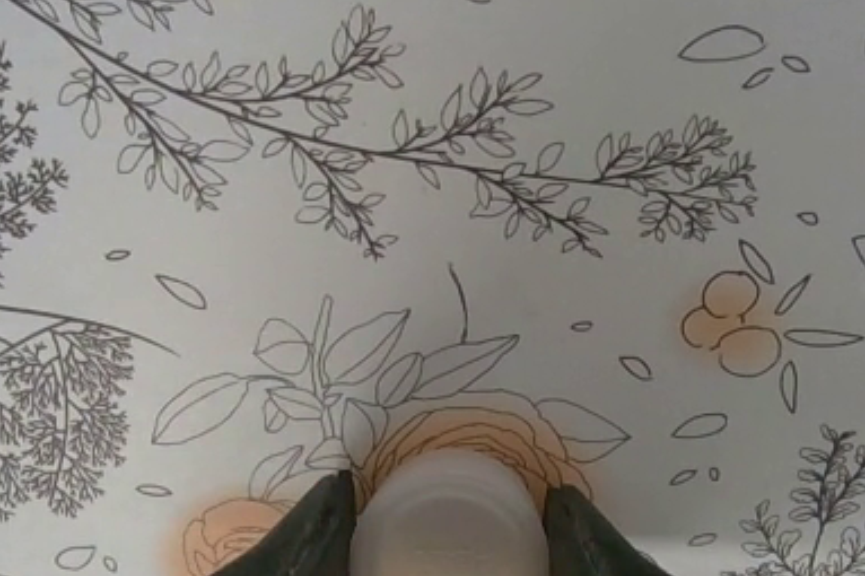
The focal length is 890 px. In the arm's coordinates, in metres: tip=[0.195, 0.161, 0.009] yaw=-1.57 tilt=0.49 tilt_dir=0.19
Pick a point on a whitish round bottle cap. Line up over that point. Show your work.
Whitish round bottle cap: at (450, 550)
Where the gripper would land: (452, 501)
Offset right in the picture ≈ 0.002 m
Offset up in the picture ≈ 0.001 m
Picture right, in the arm's axes = (cos(yaw), sin(yaw)) = (cos(-1.57), sin(-1.57)) = (0.001, -1.000)
Picture up, in the arm's axes = (-sin(yaw), cos(yaw)) = (1.000, 0.001)
Move = offset right × picture right + offset up × picture up = 0.002 × (0.001, -1.000) + 0.001 × (1.000, 0.001) = (0.001, -0.002) m
New position = tip + move = (0.195, 0.161) + (0.001, -0.002) = (0.196, 0.159) m
Length of the move = √(0.001² + (-0.002)²) = 0.002 m
Already lined up (within 0.02 m)? 0.002 < 0.02, so yes
